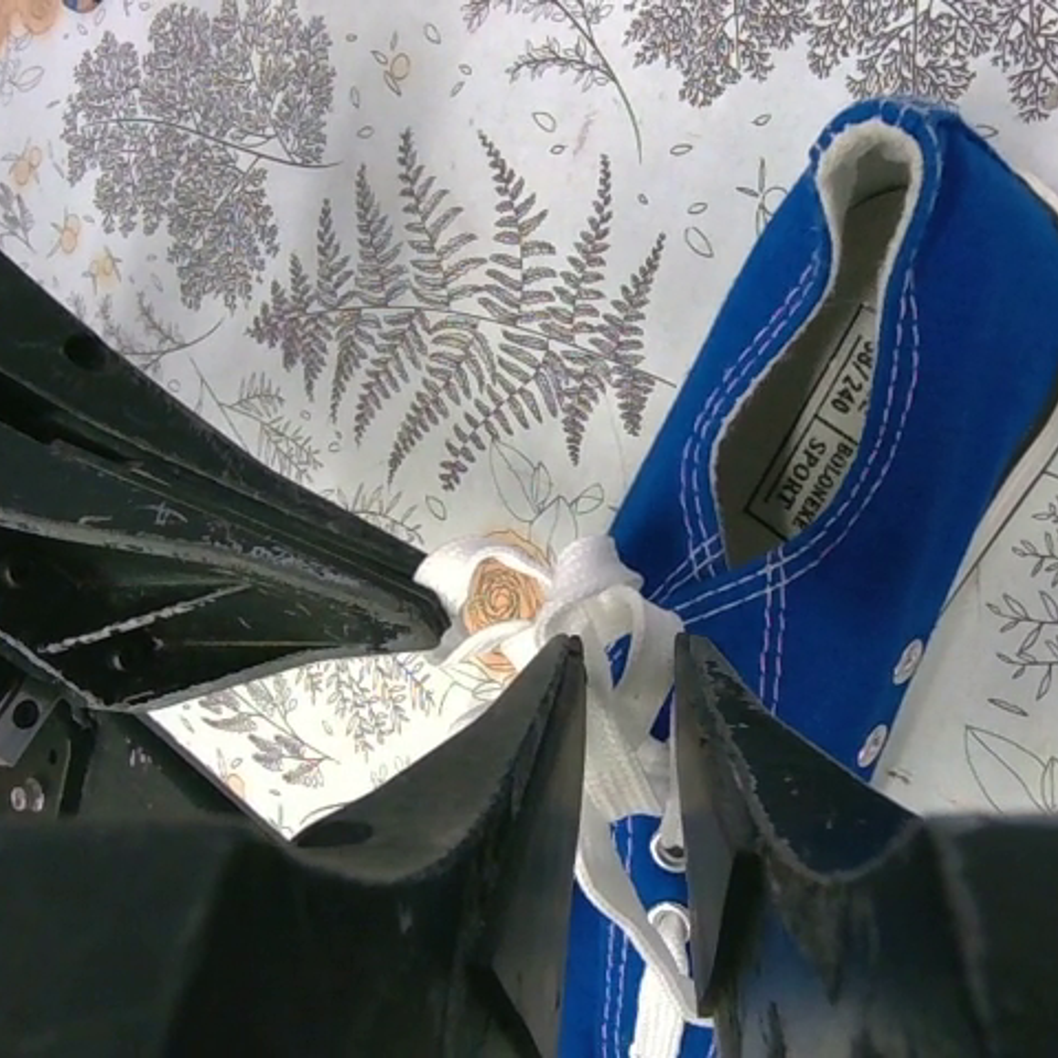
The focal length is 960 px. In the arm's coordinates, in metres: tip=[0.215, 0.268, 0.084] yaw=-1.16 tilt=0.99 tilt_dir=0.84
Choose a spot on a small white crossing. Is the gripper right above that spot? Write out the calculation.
Small white crossing: at (583, 591)
Spot straight below the gripper: (640, 654)
Error right in the picture ≈ -0.011 m
Error up in the picture ≈ 0.010 m
Picture right, in the arm's axes = (cos(yaw), sin(yaw)) = (cos(-1.16), sin(-1.16)) = (0.399, -0.917)
Picture up, in the arm's axes = (-sin(yaw), cos(yaw)) = (0.917, 0.399)
Move = error right × picture right + error up × picture up = -0.011 × (0.399, -0.917) + 0.010 × (0.917, 0.399) = (0.005, 0.014) m
Target = tip + move = (0.215, 0.268) + (0.005, 0.014) = (0.220, 0.282) m
Distance to move = √(0.005² + 0.014²) = 0.015 m
Lined up (within 0.02 m)? 0.015 < 0.02, so yes
